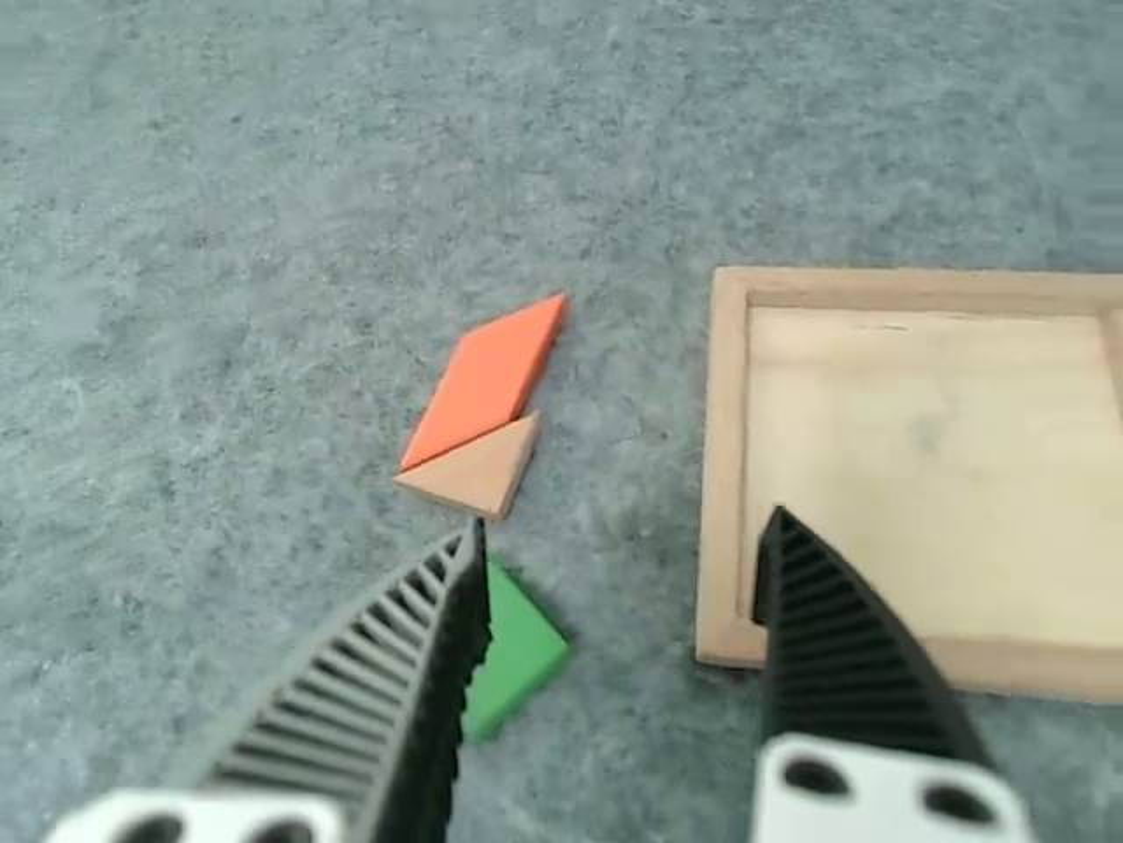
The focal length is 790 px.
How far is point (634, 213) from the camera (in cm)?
25.9
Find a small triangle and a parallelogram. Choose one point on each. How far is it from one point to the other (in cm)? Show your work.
Small triangle: pixel (476, 473), depth ≈ 21.9 cm
Parallelogram: pixel (486, 376), depth ≈ 23.0 cm
Difference in the image plane ≈ 2.7 cm
Depth difference = 23.0 − 21.9 = 1.1 cm
Distance = √(difference in the image plane² + depth difference²) = √(2.7² + 1.1²) = 2.9 cm
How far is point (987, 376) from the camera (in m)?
0.215
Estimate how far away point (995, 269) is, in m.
0.231
